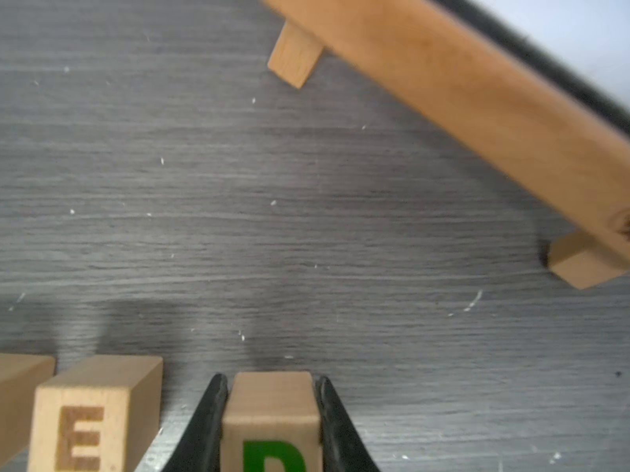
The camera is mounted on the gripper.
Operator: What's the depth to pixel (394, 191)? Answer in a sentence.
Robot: It's 0.129 m away.
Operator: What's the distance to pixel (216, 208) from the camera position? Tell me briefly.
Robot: Around 0.115 m.
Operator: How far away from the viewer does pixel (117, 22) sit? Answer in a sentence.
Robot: The depth is 0.115 m.
